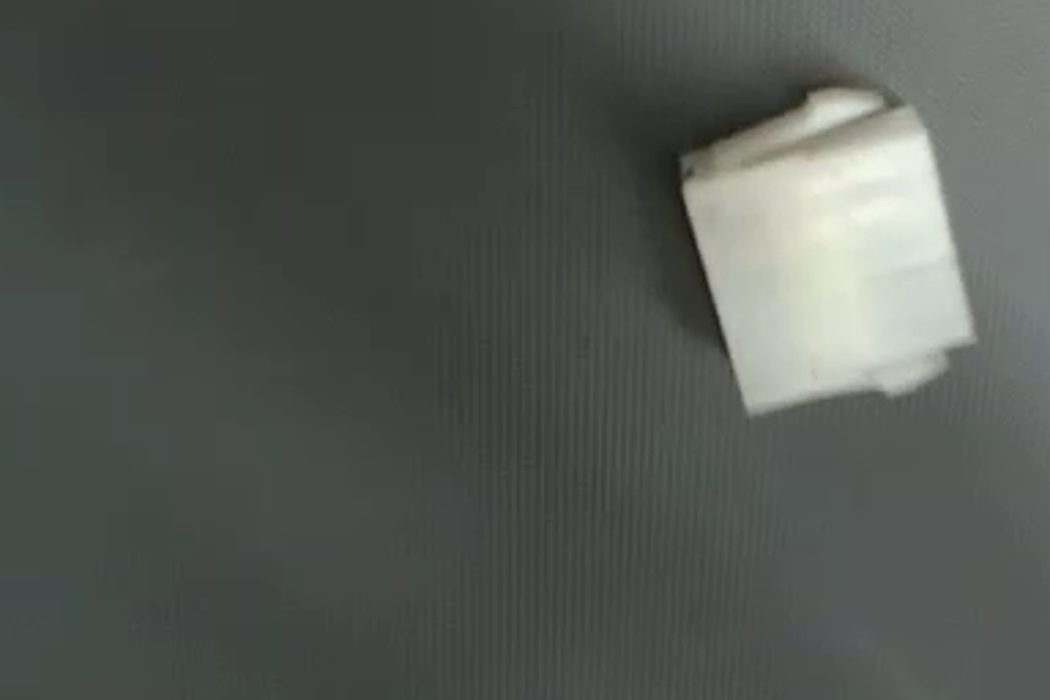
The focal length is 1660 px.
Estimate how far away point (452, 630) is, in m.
0.199
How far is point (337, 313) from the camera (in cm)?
18.5
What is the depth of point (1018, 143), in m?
0.185
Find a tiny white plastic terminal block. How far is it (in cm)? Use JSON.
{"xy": [816, 211], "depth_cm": 16.5}
